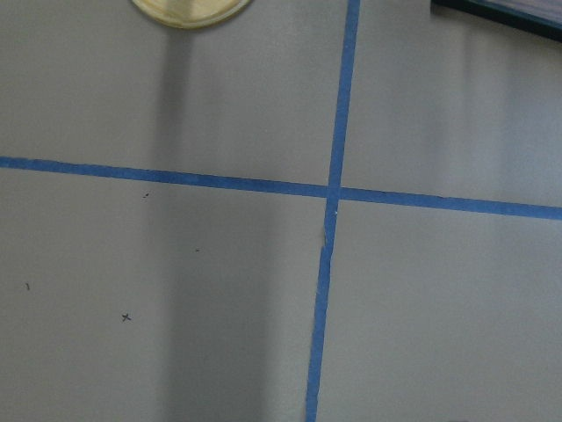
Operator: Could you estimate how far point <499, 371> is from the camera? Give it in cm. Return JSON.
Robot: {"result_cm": 33.1}
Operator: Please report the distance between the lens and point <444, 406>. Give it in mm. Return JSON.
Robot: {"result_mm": 334}
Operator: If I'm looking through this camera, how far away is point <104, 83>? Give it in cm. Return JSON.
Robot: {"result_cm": 35.6}
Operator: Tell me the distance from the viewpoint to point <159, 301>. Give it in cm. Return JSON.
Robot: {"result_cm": 35.1}
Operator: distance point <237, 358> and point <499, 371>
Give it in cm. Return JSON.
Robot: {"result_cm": 21.6}
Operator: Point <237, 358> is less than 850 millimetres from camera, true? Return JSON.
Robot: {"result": true}
